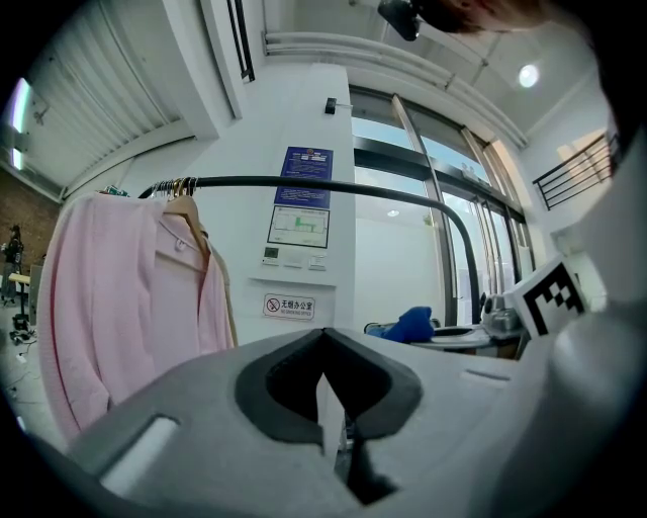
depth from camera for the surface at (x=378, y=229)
46 inches.

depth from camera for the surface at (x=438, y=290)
43 inches.

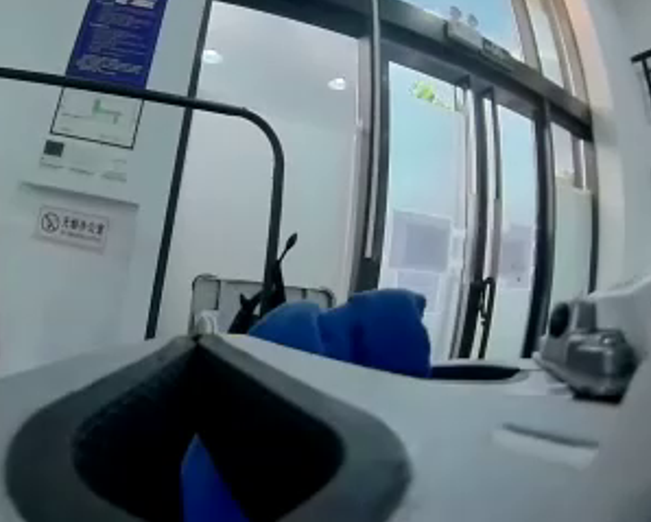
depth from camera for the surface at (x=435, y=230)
77 inches.

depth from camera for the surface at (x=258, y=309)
28 inches.

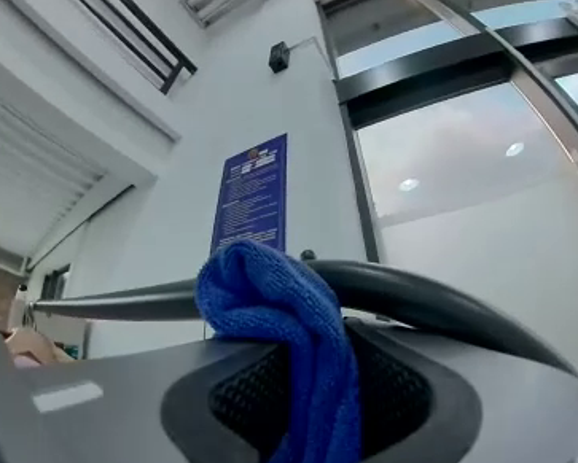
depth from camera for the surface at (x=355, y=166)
37 inches.

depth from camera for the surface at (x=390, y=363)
3 inches.

